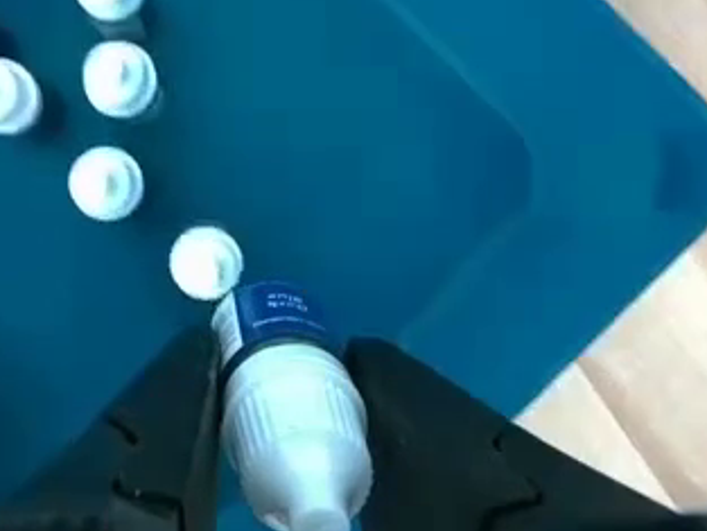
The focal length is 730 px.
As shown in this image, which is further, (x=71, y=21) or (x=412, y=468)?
(x=71, y=21)

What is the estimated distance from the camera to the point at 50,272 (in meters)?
0.20

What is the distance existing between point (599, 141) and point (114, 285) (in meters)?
0.14

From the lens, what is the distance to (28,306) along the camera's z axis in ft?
0.67

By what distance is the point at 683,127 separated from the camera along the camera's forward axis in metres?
0.17

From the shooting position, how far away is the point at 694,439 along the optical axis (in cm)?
24.3

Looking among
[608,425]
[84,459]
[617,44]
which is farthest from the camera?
[608,425]

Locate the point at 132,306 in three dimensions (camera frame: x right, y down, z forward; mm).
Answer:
(-65, 12, 208)

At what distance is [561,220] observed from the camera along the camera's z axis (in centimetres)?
21.2

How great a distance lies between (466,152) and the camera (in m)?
0.22

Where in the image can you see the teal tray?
[522, 125]

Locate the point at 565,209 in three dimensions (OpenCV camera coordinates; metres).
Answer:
(0.056, -0.016, 0.212)

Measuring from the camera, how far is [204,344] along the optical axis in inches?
3.72

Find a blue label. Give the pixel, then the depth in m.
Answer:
(274, 328), 0.095 m

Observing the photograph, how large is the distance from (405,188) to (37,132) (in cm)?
10.8

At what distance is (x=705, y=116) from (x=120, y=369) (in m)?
0.16

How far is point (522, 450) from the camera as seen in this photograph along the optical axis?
0.240 ft

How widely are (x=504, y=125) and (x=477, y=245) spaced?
0.04m

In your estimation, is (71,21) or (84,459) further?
(71,21)
